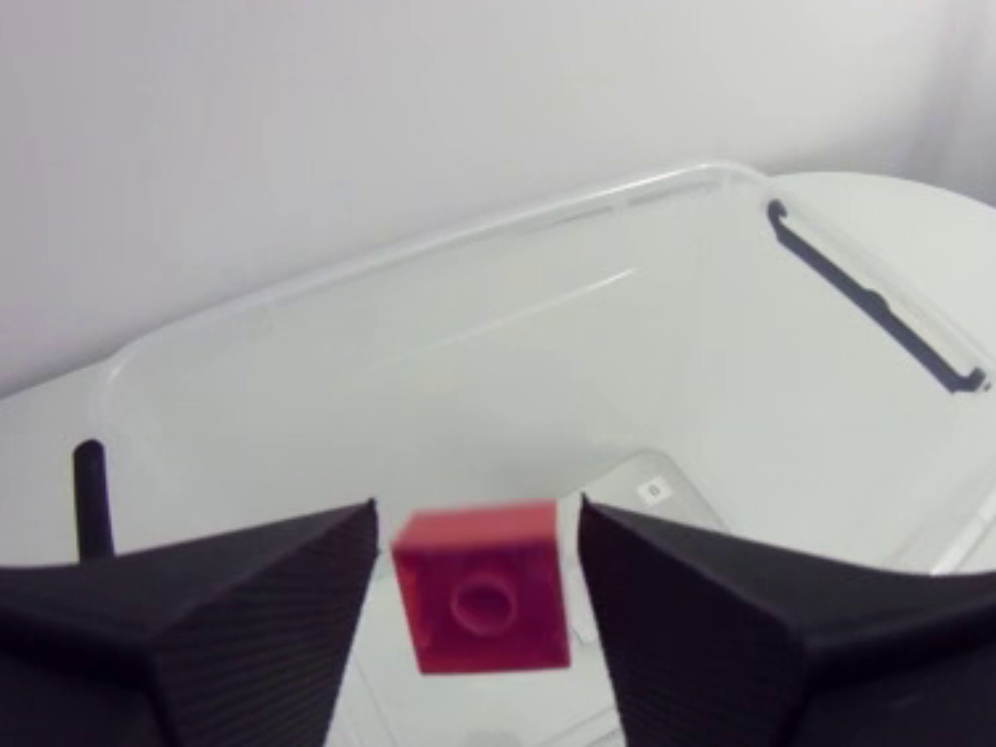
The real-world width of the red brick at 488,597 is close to 26 mm.
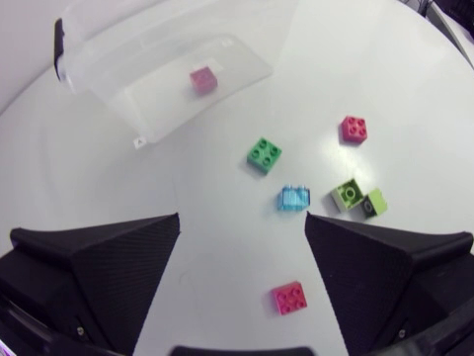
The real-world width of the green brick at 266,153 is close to 33 mm.
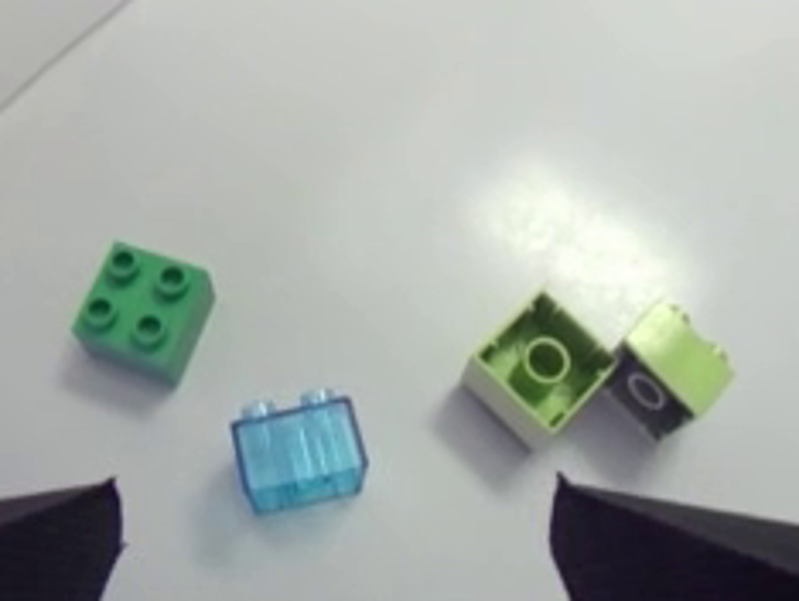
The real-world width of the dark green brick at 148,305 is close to 36 mm.
